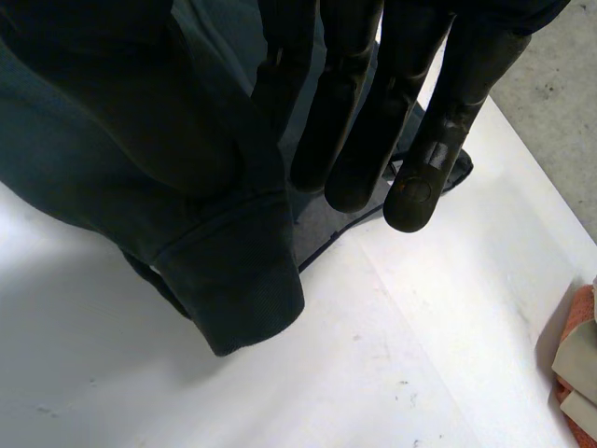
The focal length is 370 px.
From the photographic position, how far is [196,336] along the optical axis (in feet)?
0.586

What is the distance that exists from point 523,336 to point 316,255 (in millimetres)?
240

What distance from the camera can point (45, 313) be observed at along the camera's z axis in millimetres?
150

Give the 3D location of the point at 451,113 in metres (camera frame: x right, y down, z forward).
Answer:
(0.048, -0.033, 0.113)

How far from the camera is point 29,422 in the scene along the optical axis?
134mm

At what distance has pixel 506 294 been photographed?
1.177ft

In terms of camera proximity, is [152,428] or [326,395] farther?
[326,395]

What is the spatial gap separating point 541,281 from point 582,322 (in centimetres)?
9.0

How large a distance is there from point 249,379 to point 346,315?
0.260 feet

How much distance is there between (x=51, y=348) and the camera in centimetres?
14.6

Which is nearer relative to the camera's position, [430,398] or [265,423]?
[265,423]

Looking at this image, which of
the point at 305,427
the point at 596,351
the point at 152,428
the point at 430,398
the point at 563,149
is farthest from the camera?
the point at 563,149

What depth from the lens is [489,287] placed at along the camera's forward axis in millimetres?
347

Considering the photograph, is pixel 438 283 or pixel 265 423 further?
pixel 438 283

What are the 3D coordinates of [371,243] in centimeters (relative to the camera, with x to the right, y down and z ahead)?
(5.8, 1.7, 28.1)

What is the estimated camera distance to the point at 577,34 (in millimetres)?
562

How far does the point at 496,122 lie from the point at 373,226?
451 millimetres

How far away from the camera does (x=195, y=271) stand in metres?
0.120

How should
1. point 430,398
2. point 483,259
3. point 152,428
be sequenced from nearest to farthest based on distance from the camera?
1. point 152,428
2. point 430,398
3. point 483,259

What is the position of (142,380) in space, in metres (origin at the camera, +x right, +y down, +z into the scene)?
(-0.066, 0.069, 0.158)

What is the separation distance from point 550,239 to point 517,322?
0.715 ft

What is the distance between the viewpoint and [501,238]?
0.408 metres

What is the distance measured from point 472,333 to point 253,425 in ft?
0.684
